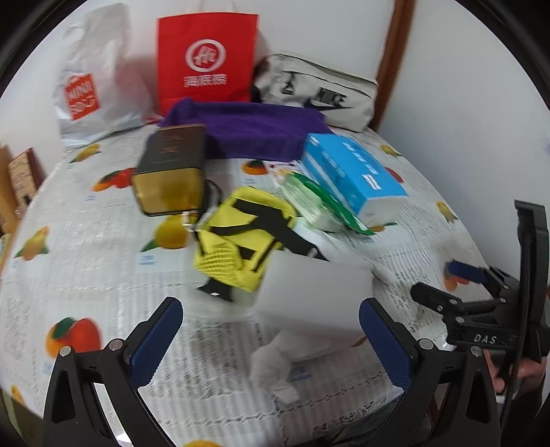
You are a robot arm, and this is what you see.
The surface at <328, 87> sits 421 mm from the camera.
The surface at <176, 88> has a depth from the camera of 363 mm.
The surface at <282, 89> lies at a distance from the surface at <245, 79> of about 92 mm.
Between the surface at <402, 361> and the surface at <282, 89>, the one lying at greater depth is the surface at <282, 89>.
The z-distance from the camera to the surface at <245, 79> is 400 mm.
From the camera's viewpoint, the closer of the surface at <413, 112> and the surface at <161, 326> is the surface at <161, 326>.
